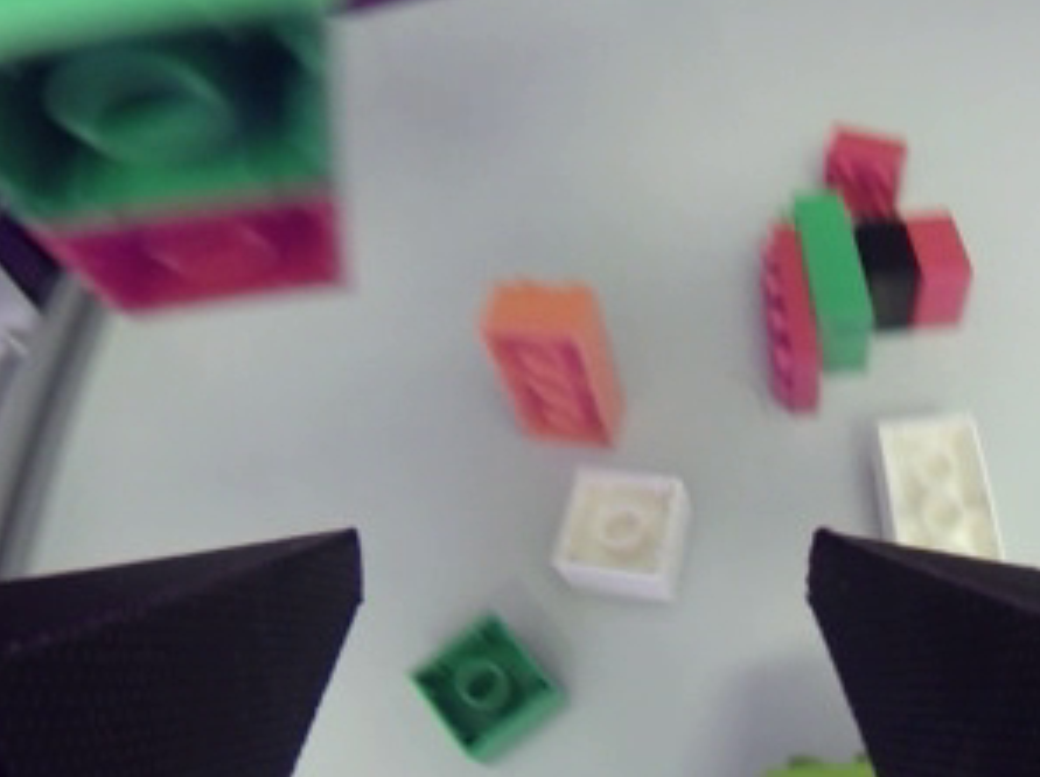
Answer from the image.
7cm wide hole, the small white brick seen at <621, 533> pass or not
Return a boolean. true
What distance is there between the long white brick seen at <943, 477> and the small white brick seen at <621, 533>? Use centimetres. 9.8cm
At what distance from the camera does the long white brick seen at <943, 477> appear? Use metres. 0.219m
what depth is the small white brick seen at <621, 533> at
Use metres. 0.230m
